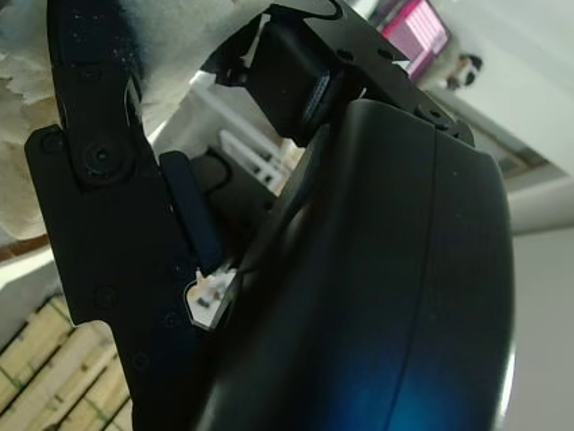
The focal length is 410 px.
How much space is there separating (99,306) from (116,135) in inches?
1.20

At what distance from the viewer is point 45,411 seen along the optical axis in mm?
2622

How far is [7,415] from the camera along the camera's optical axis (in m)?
2.573

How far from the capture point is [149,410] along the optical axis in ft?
0.221

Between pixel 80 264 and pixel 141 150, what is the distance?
2.3 centimetres

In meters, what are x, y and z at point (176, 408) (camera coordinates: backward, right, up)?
(-0.068, -0.019, -0.033)

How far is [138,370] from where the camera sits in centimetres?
6.7

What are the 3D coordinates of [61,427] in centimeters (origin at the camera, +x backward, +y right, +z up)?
(-265.8, -154.0, -146.0)

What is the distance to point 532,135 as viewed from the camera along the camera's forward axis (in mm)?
2759

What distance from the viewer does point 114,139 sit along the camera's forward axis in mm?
70

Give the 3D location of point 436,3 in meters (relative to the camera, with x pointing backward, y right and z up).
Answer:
(-1.532, 0.541, 0.774)

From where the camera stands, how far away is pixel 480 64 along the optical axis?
99.93 inches

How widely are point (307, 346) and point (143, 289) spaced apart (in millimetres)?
30

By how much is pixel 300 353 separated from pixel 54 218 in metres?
0.047

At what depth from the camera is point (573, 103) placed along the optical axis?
93.71 inches

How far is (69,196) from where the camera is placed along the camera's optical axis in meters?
0.067
